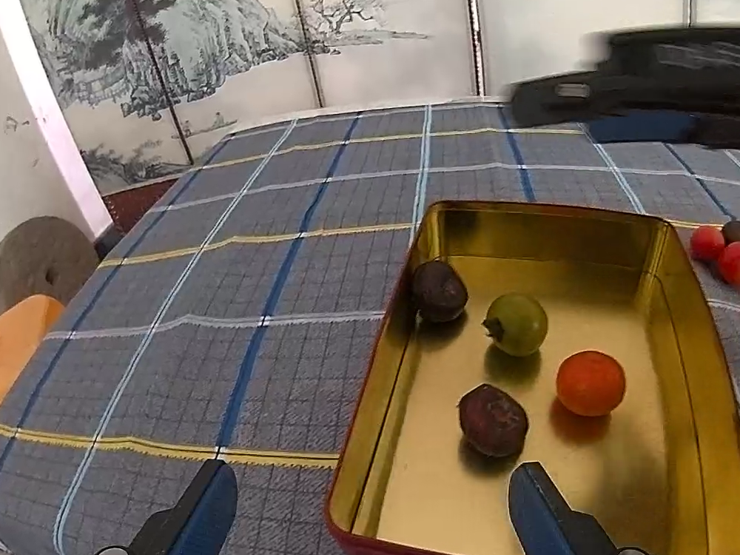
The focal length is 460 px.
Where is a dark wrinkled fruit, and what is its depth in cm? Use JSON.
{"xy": [439, 291], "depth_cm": 27.3}
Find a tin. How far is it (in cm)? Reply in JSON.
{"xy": [695, 319], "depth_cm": 21.4}
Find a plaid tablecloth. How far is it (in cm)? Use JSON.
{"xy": [236, 304], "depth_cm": 34.1}
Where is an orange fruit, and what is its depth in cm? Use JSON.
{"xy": [589, 383], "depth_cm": 20.6}
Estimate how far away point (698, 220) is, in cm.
32.9
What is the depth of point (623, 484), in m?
0.194
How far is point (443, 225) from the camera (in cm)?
30.9
